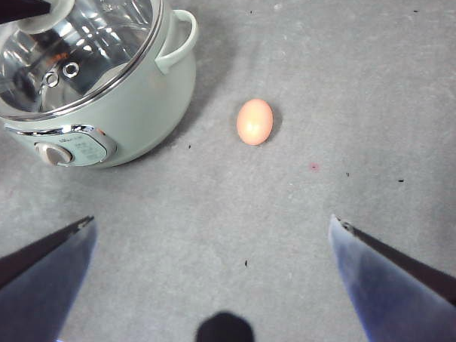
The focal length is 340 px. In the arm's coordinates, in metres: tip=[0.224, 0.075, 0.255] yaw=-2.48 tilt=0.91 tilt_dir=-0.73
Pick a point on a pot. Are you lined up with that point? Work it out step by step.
Pot: pixel (88, 81)
Going straight down, the gripper lands at: (272, 303)
Offset right in the image: about -0.231 m
Offset up in the image: about 0.285 m
Image right, in the arm's axes = (cos(yaw), sin(yaw)) = (cos(-2.48), sin(-2.48)) = (-0.789, -0.614)
Image up, in the arm's axes = (-sin(yaw), cos(yaw)) = (0.614, -0.789)
Move = offset right * image right + offset up * image up = -0.231 * (-0.789, -0.614) + 0.285 * (0.614, -0.789) = (0.357, -0.083) m
Goal = tip + move = (0.224, 0.075) + (0.357, -0.083) = (0.581, -0.008) m
Distance to move = sqrt(0.357^2 + (-0.083)^2) = 0.367 m
Lined up (within 0.02 m)? 0.367 >= 0.02, so no
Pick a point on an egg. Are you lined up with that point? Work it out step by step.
Egg: pixel (255, 115)
Going straight down, the gripper lands at: (272, 303)
Offset right in the image: about -0.001 m
Offset up in the image: about 0.196 m
Image right, in the arm's axes = (cos(yaw), sin(yaw)) = (cos(-2.48), sin(-2.48)) = (-0.789, -0.614)
Image up, in the arm's axes = (-sin(yaw), cos(yaw)) = (0.614, -0.789)
Move = offset right * image right + offset up * image up = -0.001 * (-0.789, -0.614) + 0.196 * (0.614, -0.789) = (0.121, -0.154) m
Goal = tip + move = (0.224, 0.075) + (0.121, -0.154) = (0.345, -0.079) m
Distance to move = sqrt(0.121^2 + (-0.154)^2) = 0.196 m
Lined up (within 0.02 m)? 0.196 >= 0.02, so no
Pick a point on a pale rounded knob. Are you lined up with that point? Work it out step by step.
Pale rounded knob: pixel (53, 155)
Going straight down, the gripper lands at: (272, 303)
Offset right in the image: about -0.218 m
Offset up in the image: about 0.142 m
Image right, in the arm's axes = (cos(yaw), sin(yaw)) = (cos(-2.48), sin(-2.48)) = (-0.789, -0.614)
Image up, in the arm's axes = (-sin(yaw), cos(yaw)) = (0.614, -0.789)
Move = offset right * image right + offset up * image up = -0.218 * (-0.789, -0.614) + 0.142 * (0.614, -0.789) = (0.259, 0.022) m
Goal = tip + move = (0.224, 0.075) + (0.259, 0.022) = (0.483, 0.097) m
Distance to move = sqrt(0.259^2 + 0.022^2) = 0.260 m
Lined up (within 0.02 m)? 0.260 >= 0.02, so no
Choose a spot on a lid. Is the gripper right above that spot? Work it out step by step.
Lid: pixel (43, 66)
Going straight down, the gripper lands at: (272, 303)
Offset right in the image: about -0.262 m
Offset up in the image: about 0.274 m
Image right, in the arm's axes = (cos(yaw), sin(yaw)) = (cos(-2.48), sin(-2.48)) = (-0.789, -0.614)
Image up, in the arm's axes = (-sin(yaw), cos(yaw)) = (0.614, -0.789)
Move = offset right * image right + offset up * image up = -0.262 * (-0.789, -0.614) + 0.274 * (0.614, -0.789) = (0.375, -0.055) m
Goal = tip + move = (0.224, 0.075) + (0.375, -0.055) = (0.599, 0.020) m
Distance to move = sqrt(0.375^2 + (-0.055)^2) = 0.379 m
Lined up (within 0.02 m)? 0.379 >= 0.02, so no
